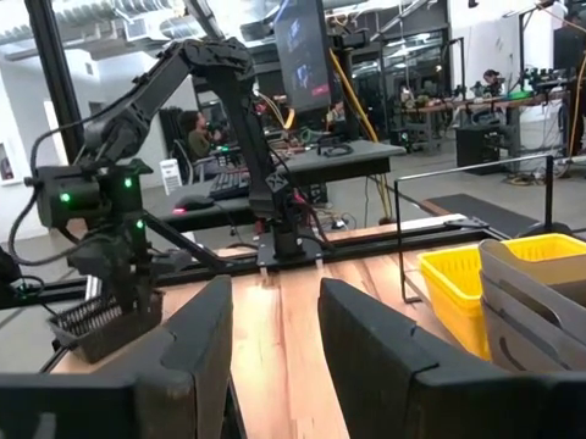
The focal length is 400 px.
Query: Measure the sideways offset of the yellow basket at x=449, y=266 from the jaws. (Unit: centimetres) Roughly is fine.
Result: 21 cm to the right.
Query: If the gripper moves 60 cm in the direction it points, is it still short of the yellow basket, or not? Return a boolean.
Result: False
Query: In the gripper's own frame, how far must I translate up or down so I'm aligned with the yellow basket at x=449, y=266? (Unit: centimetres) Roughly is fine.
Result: 14 cm down.
